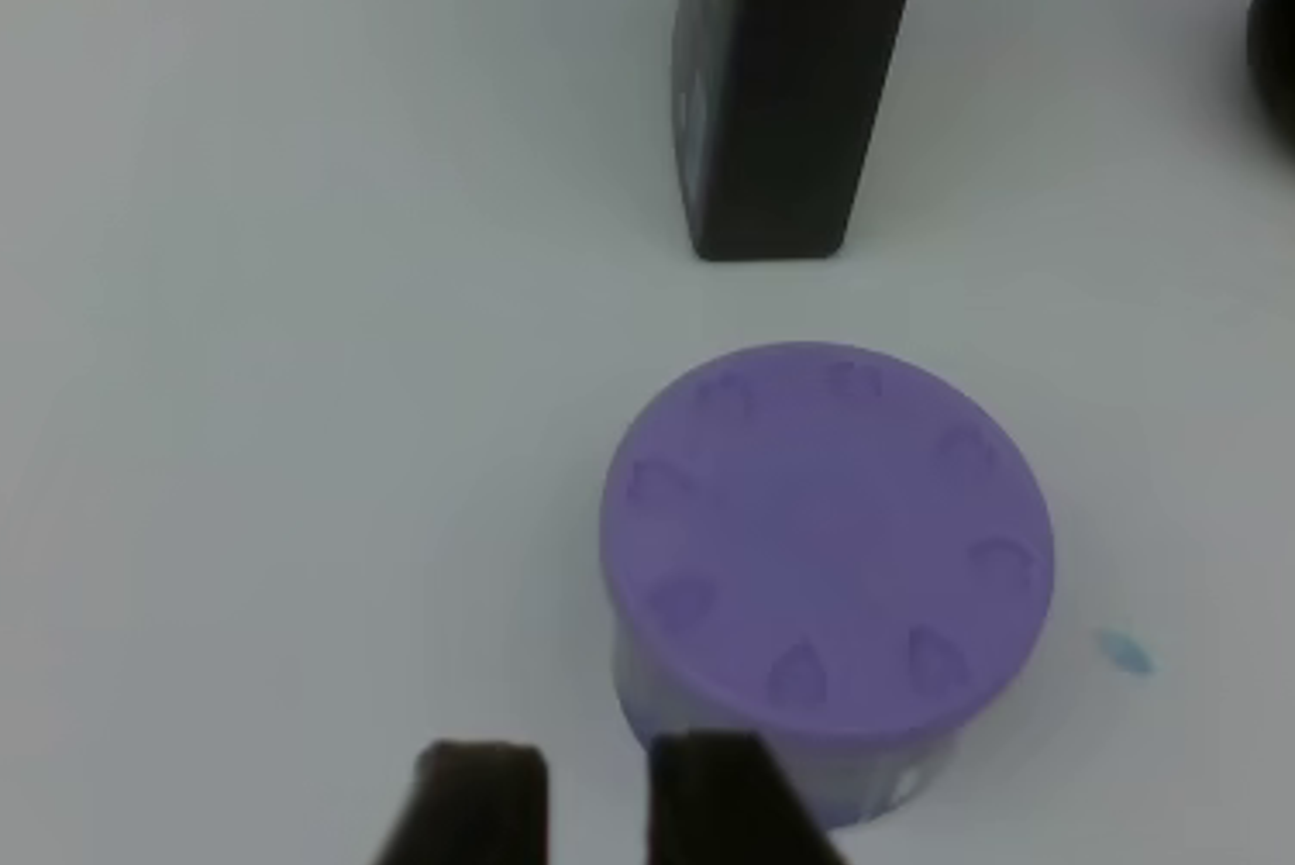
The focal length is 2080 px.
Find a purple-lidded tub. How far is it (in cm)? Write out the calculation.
Location: (824, 528)
Edge pixels: (611, 475), (1020, 665)
Apparent span = sqrt((1020 - 611)^2 + (665 - 475)^2) = 451 px
True span ≈ 7.4 cm
Distance = focal length * true span / apparent span = 2080 * 7.4 / 451 = 34.1 cm
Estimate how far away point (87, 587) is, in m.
0.40
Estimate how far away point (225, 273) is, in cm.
44.4
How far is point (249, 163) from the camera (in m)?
0.46
